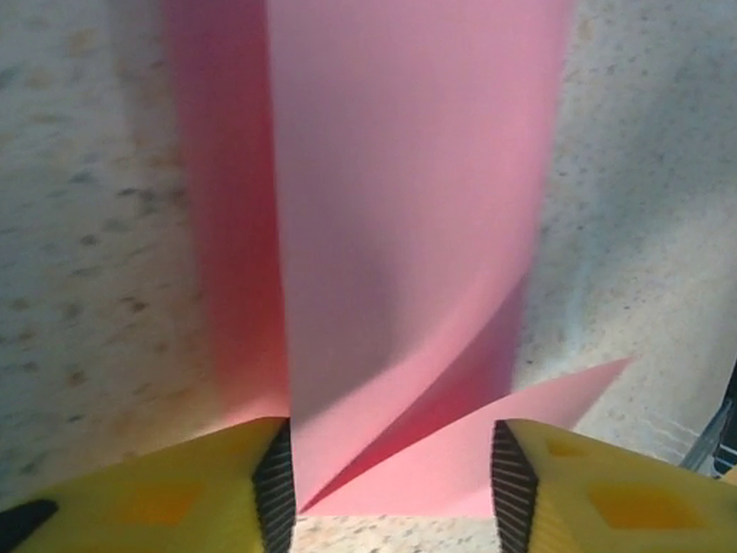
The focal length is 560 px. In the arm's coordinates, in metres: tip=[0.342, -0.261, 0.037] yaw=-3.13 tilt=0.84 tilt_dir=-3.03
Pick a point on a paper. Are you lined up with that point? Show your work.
Paper: at (369, 47)
Where the gripper would land if it went straight down: (299, 381)
Offset right in the image ~ 0.020 m
Offset up in the image ~ 0.061 m
Image right, in the arm's axes = (cos(yaw), sin(yaw)) = (cos(-3.13), sin(-3.13)) = (-1.000, -0.012)
Image up, in the arm's axes = (-sin(yaw), cos(yaw)) = (0.012, -1.000)
Move = offset right * image right + offset up * image up = 0.020 * (-1.000, -0.012) + 0.061 * (0.012, -1.000) = (-0.019, -0.061) m
Target = tip + move = (0.342, -0.261) + (-0.019, -0.061) = (0.323, -0.322) m
Length of the move = sqrt((-0.019)**2 + (-0.061)**2) = 0.064 m
Lined up (within 0.02 m)? 0.064 >= 0.02, so no
